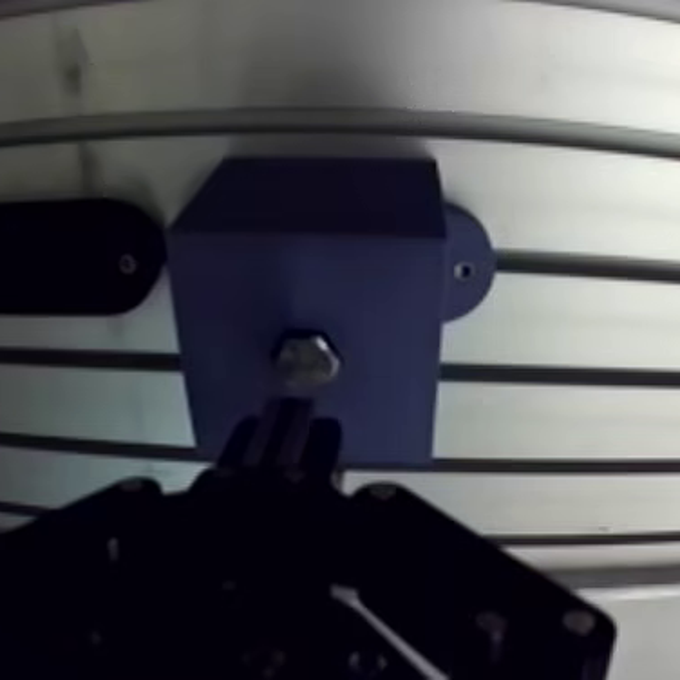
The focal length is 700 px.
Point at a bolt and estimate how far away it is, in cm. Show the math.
Pixel: (308, 360)
Opposite edges: (275, 360), (340, 360)
Apparent size = 340 - 275 = 65 px
Physical size ≈ 1.8 cm
Distance = focal length × physical size / apparent size = 700 × 1.8 / 65 = 19.4 cm
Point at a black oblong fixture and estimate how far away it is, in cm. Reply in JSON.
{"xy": [42, 257], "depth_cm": 23.4}
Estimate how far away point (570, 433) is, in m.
0.30
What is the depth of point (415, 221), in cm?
18.3
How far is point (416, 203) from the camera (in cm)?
19.5
